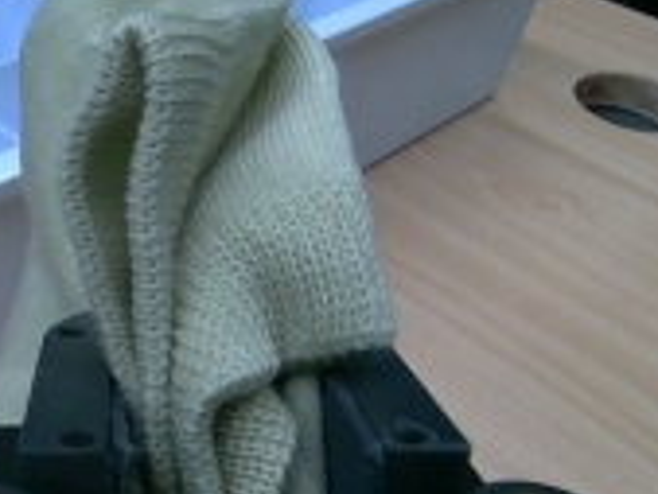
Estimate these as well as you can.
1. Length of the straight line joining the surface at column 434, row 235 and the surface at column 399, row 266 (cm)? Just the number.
2.4
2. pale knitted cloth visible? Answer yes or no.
Yes
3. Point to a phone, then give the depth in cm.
Not visible
